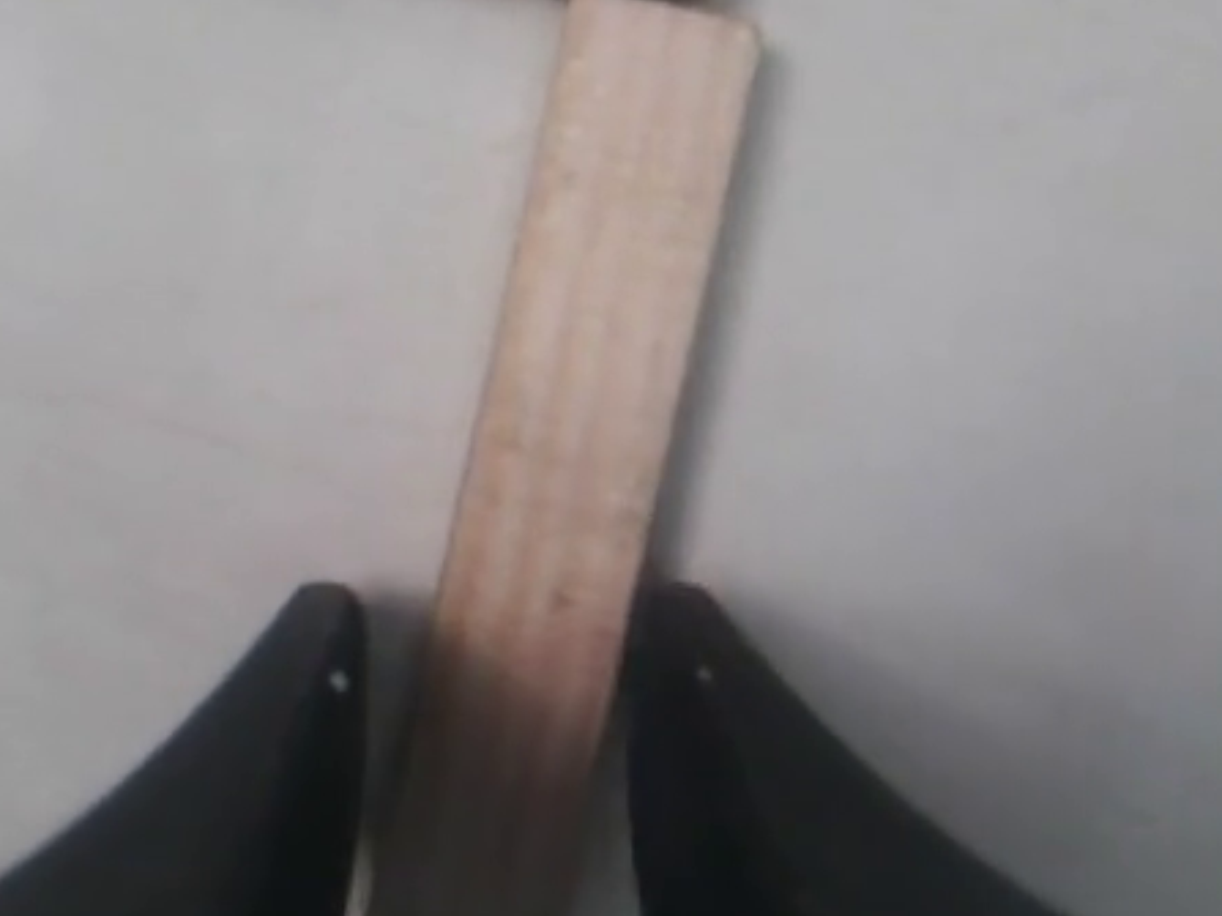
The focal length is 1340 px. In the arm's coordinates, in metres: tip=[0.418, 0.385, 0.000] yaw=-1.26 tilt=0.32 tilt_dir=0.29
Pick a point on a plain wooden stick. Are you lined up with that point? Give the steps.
Plain wooden stick: pixel (586, 359)
Spot straight below the gripper: (507, 689)
Offset right in the picture: about 0.006 m
Offset up in the picture: about 0.029 m
Picture right, in the arm's axes = (cos(yaw), sin(yaw)) = (cos(-1.26), sin(-1.26)) = (0.306, -0.952)
Picture up, in the arm's axes = (-sin(yaw), cos(yaw)) = (0.952, 0.306)
Move = offset right * picture right + offset up * picture up = 0.006 * (0.306, -0.952) + 0.029 * (0.952, 0.306) = (0.029, 0.003) m
New position = tip + move = (0.418, 0.385) + (0.029, 0.003) = (0.447, 0.388) m
Distance to move = sqrt(0.029^2 + 0.003^2) = 0.029 m
Lined up (within 0.02 m)? 0.029 >= 0.02, so no
